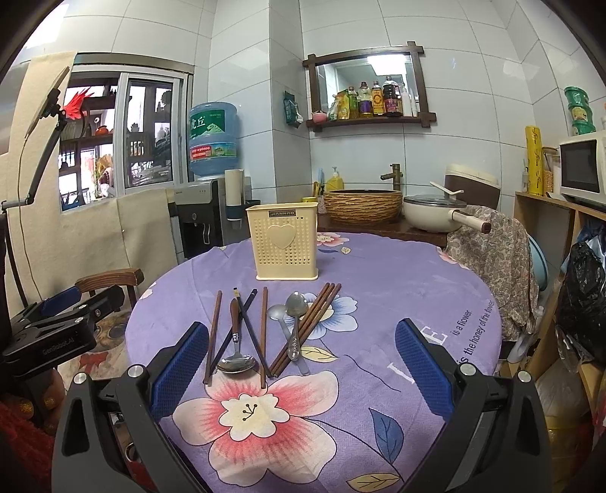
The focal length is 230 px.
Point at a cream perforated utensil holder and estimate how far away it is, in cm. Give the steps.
Pixel: (283, 230)
Opposite edges: (252, 241), (316, 241)
Apparent size = 316 - 252 = 64 px
True size ≈ 13.3 cm
Depth = focal length * true size / apparent size = 230 * 13.3 / 64 = 47.8 cm
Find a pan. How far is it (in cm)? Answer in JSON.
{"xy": [430, 212], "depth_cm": 77.0}
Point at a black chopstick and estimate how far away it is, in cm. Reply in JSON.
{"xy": [253, 293], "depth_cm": 42.8}
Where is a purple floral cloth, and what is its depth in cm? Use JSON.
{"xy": [354, 425], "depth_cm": 16.4}
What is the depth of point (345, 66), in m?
1.095
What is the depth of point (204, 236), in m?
1.096
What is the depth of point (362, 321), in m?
0.329
